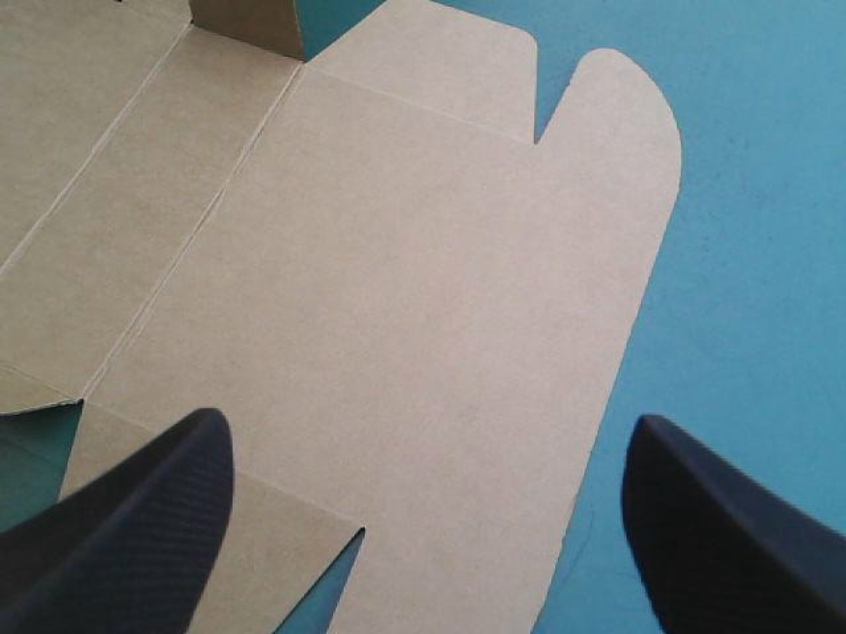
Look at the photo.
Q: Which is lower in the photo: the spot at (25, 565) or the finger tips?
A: The spot at (25, 565) is lower in the photo.
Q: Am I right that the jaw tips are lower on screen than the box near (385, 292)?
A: Yes.
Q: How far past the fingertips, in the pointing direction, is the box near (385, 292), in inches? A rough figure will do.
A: Counting only the direction the gripper points, the box near (385, 292) is ahead of the jaw tips by 11 inches.
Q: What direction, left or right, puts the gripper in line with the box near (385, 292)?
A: To bring the tool in line with the box near (385, 292), nudge it left.
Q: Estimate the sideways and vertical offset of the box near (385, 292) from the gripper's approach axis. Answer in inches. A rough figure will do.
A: The sideways and vertical offset from the gripper's axis to the box near (385, 292) is 1 inch to the left and 3 inches down.
